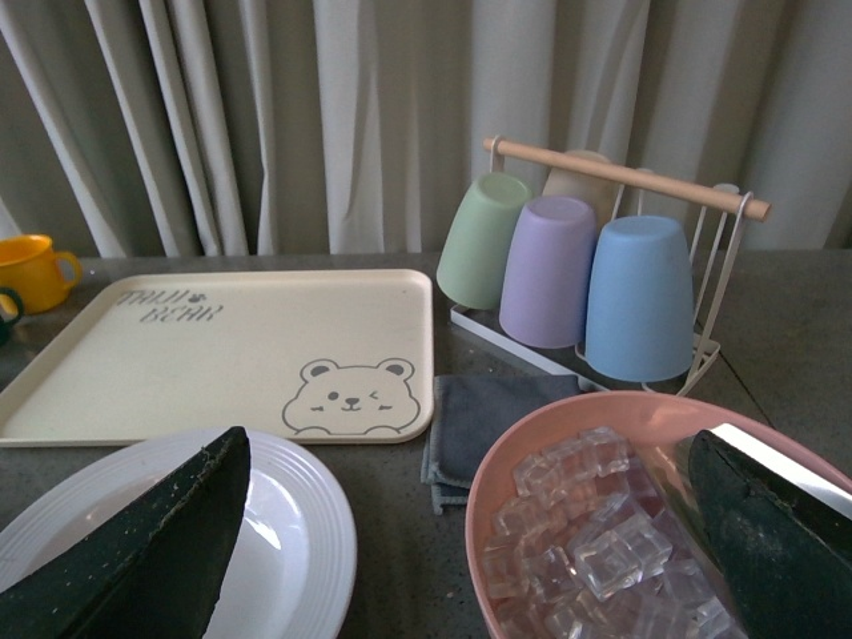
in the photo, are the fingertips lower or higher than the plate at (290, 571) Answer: higher
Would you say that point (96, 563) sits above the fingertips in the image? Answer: no
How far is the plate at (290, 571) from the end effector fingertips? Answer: about 260 mm
